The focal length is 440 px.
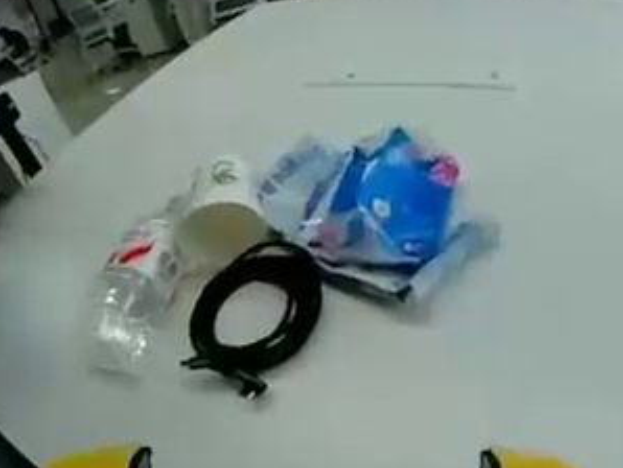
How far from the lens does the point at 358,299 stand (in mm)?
314

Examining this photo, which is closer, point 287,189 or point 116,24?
point 287,189

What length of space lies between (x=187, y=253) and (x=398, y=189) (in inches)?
7.21

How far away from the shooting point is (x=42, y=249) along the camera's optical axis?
0.48 m

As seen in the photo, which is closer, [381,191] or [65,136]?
[381,191]

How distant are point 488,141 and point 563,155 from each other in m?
0.08

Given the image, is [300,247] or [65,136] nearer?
[300,247]

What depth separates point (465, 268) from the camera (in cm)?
31.0

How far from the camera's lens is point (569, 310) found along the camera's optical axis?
260 mm

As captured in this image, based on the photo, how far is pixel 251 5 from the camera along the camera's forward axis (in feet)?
8.82

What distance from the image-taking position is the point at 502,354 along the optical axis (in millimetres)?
253

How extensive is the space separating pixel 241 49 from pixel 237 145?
423 mm

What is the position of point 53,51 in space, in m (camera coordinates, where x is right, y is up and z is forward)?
(-3.086, 2.249, 4.317)

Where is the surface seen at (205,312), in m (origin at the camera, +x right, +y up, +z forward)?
(-0.082, -0.060, 0.330)

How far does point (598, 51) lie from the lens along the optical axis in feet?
1.76

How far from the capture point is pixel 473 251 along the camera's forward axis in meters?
0.32

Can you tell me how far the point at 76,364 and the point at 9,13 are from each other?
574.3 cm
